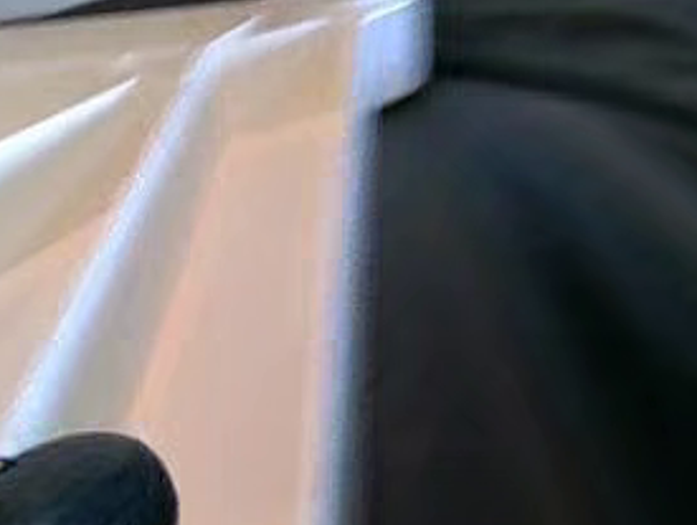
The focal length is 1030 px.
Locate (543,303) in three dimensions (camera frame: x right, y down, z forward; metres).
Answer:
(0.042, 0.009, 0.218)

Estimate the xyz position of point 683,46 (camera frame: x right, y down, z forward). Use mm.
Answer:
(128, -82, 394)

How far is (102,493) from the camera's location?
0.086 meters

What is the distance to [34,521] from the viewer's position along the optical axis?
0.076 m

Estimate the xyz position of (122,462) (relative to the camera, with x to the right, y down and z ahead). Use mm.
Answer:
(-21, 18, 93)

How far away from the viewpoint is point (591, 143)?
309mm

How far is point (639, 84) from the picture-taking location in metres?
0.360

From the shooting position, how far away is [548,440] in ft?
0.564

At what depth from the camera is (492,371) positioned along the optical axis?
19.5cm

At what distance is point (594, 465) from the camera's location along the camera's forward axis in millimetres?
163

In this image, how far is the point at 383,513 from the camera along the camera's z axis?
0.161m

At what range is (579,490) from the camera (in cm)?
15.9
